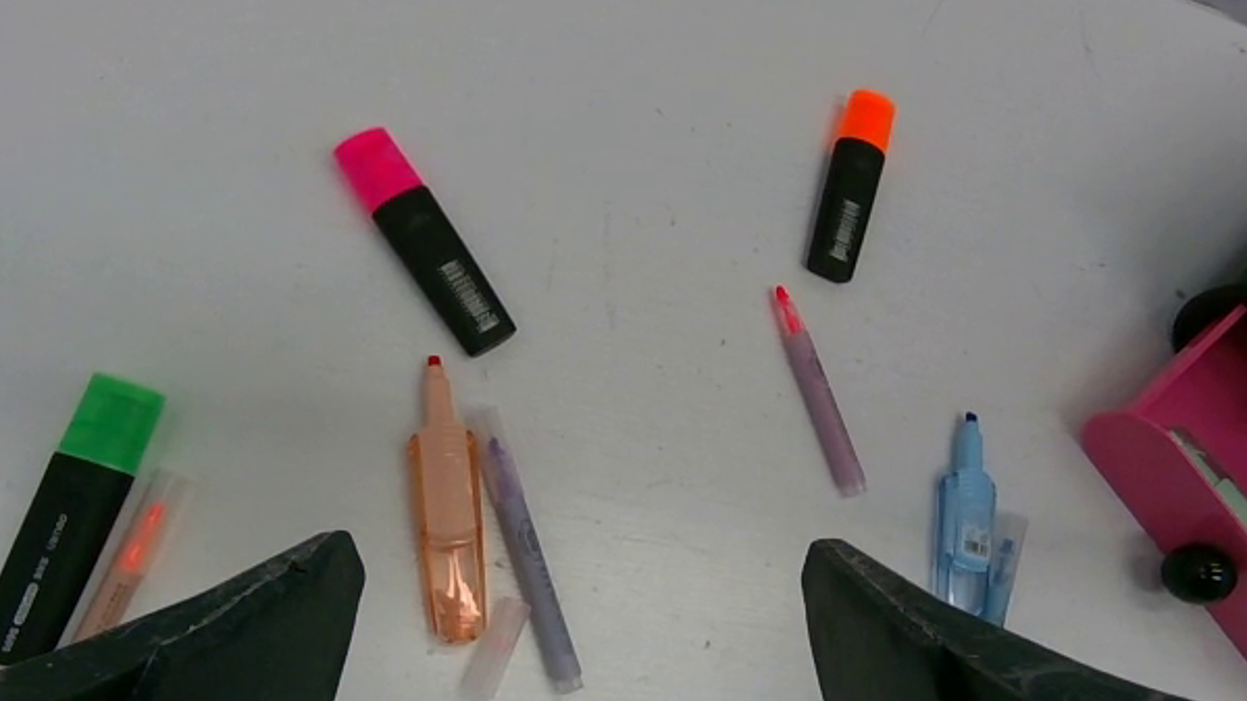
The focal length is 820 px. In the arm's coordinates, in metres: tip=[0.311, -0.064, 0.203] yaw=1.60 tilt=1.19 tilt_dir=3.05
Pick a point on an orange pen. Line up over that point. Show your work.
Orange pen: at (444, 464)
Where the gripper would land: (458, 631)
Error right in the image: about -0.010 m
Error up in the image: about 0.063 m
Image right, in the arm's axes = (cos(yaw), sin(yaw)) = (cos(1.60), sin(1.60)) = (-0.029, 1.000)
Image up, in the arm's axes = (-sin(yaw), cos(yaw)) = (-1.000, -0.029)
Move = error right * image right + error up * image up = -0.010 * (-0.029, 1.000) + 0.063 * (-1.000, -0.029) = (-0.063, -0.012) m
Goal = tip + move = (0.311, -0.064) + (-0.063, -0.012) = (0.248, -0.076) m
Length of the move = sqrt((-0.063)^2 + (-0.012)^2) = 0.064 m
Lined up before the move (within 0.02 m)? 0.064 >= 0.02, so no
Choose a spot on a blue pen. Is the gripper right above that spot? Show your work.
Blue pen: at (966, 496)
Where the gripper would land: (458, 631)
Error right in the image: about 0.232 m
Error up in the image: about 0.069 m
Image right, in the arm's axes = (cos(yaw), sin(yaw)) = (cos(1.60), sin(1.60)) = (-0.029, 1.000)
Image up, in the arm's axes = (-sin(yaw), cos(yaw)) = (-1.000, -0.029)
Move = error right * image right + error up * image up = 0.232 * (-0.029, 1.000) + 0.069 * (-1.000, -0.029) = (-0.076, 0.230) m
Goal = tip + move = (0.311, -0.064) + (-0.076, 0.230) = (0.235, 0.166) m
Length of the move = sqrt((-0.076)^2 + 0.230^2) = 0.242 m
Lined up (within 0.02 m)? 0.242 >= 0.02, so no
